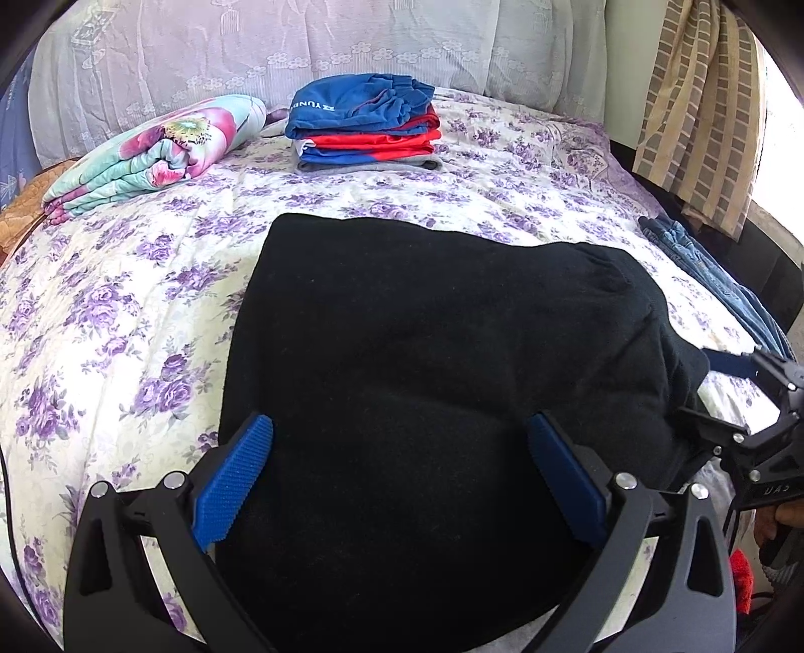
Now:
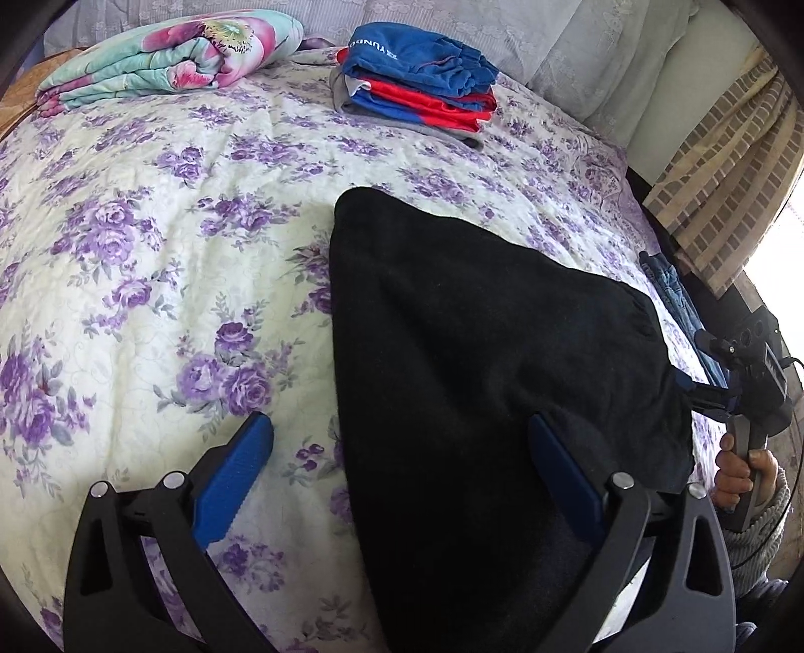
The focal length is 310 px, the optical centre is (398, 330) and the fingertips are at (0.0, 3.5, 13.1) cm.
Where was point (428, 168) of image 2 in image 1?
[371, 200]
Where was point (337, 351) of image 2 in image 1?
[244, 363]
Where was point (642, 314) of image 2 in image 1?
[605, 269]
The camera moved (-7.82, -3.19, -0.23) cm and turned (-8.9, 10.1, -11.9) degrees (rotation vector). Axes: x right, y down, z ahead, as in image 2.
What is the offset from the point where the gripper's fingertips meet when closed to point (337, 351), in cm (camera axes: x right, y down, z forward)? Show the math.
In image 1: (244, 363)
Lens distortion: too large to triangulate
Depth by eye ~ 11.9 cm
Right of the camera = (x - centre x) * depth / focal length = (337 - 398) * 11.9 / 310 = -2.3 cm
Down from the camera = (y - centre y) * depth / focal length = (351 - 330) * 11.9 / 310 = 0.8 cm
From the fingertips = (right, down, depth) - fingertips = (-2.3, 0.8, 11.9) - (0.0, 3.5, 13.1) = (-2.3, -2.7, -1.2) cm
Is that point where the fingertips would close? no
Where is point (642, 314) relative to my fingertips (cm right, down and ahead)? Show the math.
In image 1: (605, 269)
Lens distortion: too large to triangulate
Depth by eye ~ 17.7 cm
Right of the camera ~ 18.1 cm
Down from the camera ~ -1.2 cm
From the fingertips = (right, down, depth) - fingertips = (18.1, -1.2, 17.7) - (0.0, 3.5, 13.1) = (18.1, -4.7, 4.6) cm
Is that point where the fingertips would close? no
